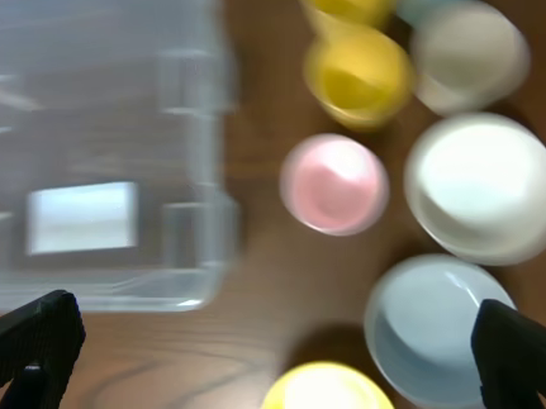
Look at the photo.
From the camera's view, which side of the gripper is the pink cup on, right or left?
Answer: Right.
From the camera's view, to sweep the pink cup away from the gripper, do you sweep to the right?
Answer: Yes.
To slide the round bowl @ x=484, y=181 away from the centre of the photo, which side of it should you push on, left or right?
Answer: Left.
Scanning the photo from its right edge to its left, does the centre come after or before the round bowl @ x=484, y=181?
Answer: After.
